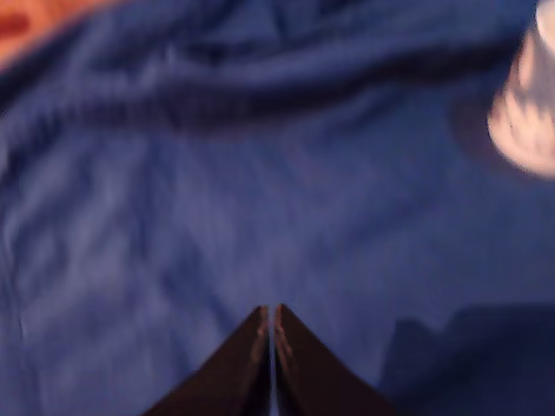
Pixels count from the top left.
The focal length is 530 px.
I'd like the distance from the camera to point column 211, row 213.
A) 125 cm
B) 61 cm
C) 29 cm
C
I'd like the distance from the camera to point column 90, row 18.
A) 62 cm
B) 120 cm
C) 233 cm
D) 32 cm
D
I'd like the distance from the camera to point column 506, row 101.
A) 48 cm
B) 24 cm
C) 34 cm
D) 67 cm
C
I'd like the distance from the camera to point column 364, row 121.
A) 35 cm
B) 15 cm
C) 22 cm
A
